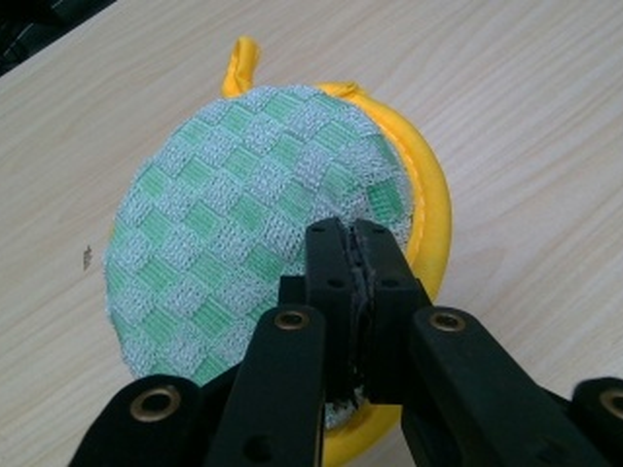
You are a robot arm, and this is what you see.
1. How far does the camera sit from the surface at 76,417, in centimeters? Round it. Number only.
22
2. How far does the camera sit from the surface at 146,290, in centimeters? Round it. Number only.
13
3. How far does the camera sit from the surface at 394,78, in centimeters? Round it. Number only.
26
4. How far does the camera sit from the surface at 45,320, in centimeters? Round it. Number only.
25
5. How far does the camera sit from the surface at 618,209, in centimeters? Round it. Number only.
20
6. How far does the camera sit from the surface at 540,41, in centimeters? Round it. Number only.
25
